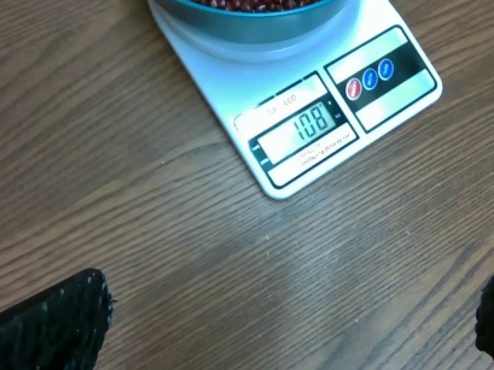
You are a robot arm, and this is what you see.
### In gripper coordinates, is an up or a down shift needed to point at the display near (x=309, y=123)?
down

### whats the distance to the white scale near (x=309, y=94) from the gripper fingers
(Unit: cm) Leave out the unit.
18.8

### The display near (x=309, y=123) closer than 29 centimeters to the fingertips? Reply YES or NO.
YES

